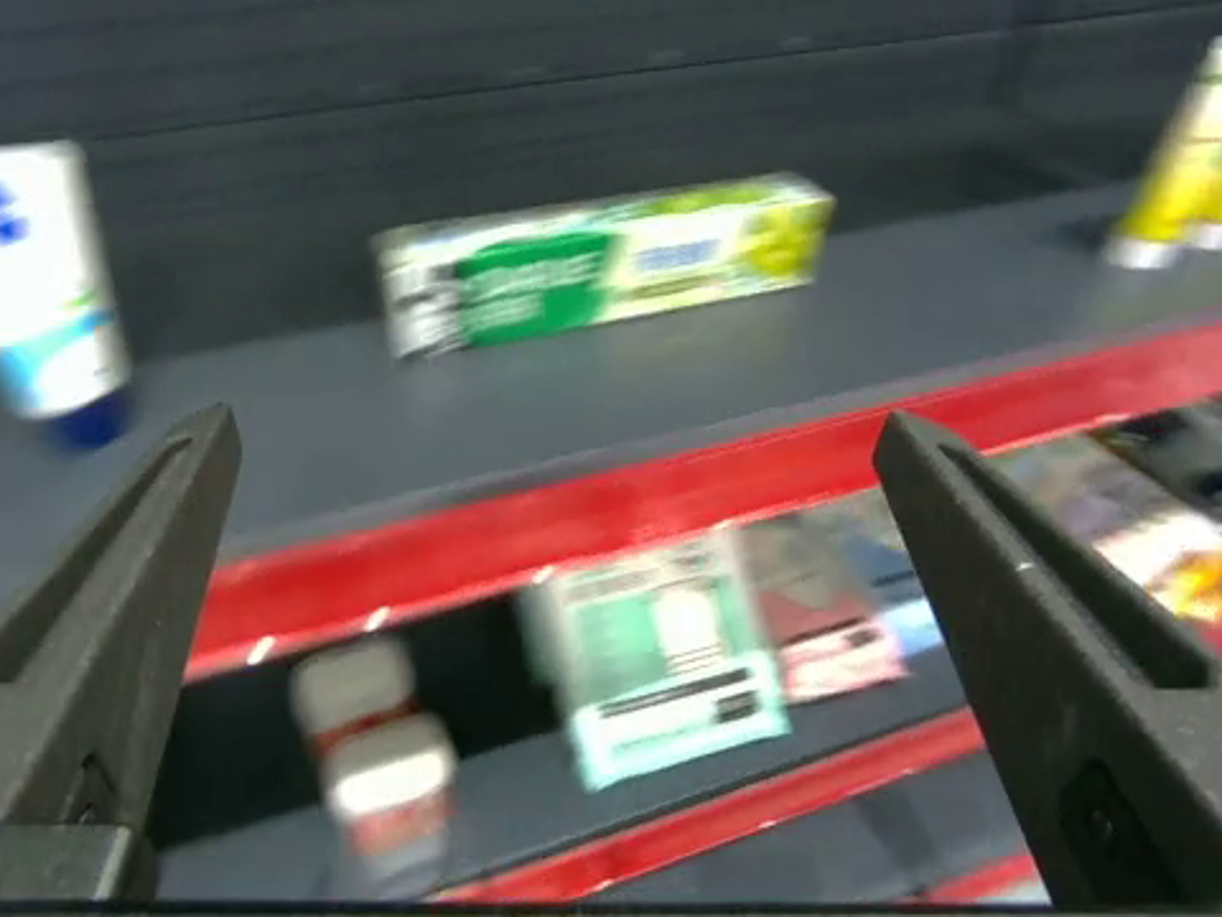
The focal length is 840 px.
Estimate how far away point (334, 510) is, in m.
0.344
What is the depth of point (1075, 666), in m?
0.084
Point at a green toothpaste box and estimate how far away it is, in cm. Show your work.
Pixel: (538, 271)
Edge pixels: (600, 203), (618, 319)
Size in pixels = √((618 − 600)² + (319 − 203)²) = 117 px
Actual size ≈ 5.9 cm
Depth = focal length × actual size / size in pixels = 840 × 5.9 / 117 = 42.4 cm
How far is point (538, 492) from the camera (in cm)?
35.6
